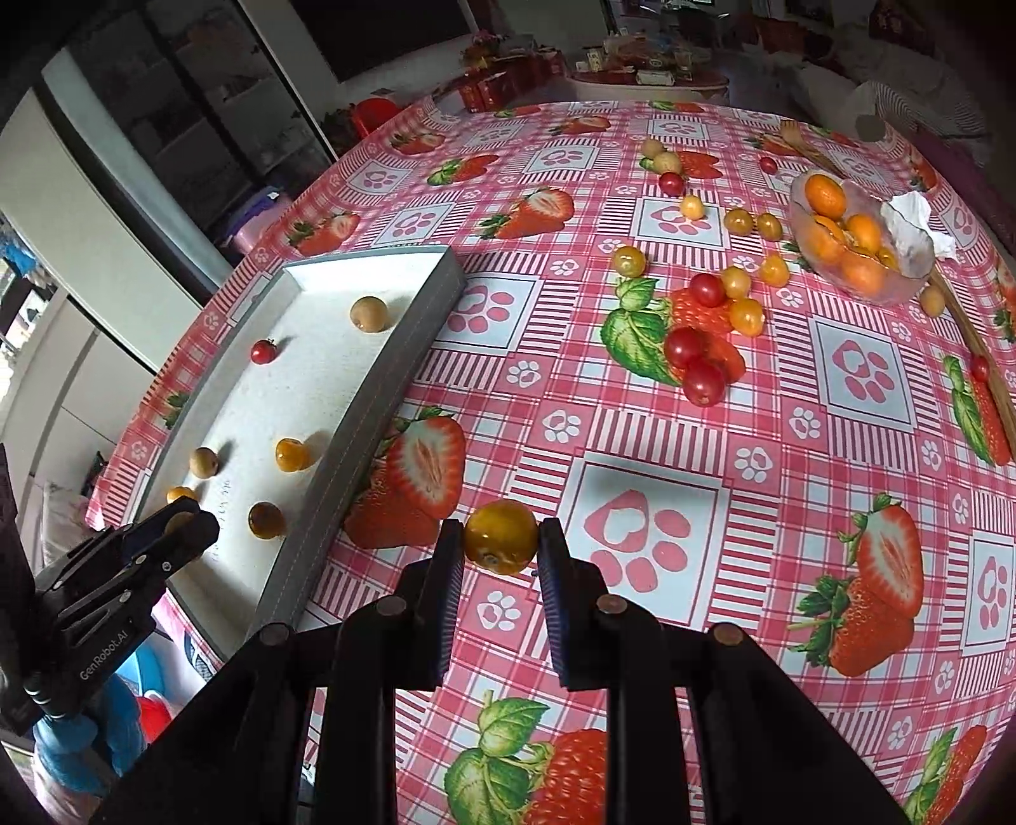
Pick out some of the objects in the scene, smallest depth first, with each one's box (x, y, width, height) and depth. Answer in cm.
red cherry tomato: [683, 358, 44, 49]; 16.5 cm
red cherry tomato: [663, 326, 43, 43]; 17.7 cm
red cherry tomato: [689, 274, 37, 34]; 19.1 cm
white shallow tray: [138, 246, 326, 411]; 24.8 cm
red cherry tomato: [658, 172, 27, 25]; 25.2 cm

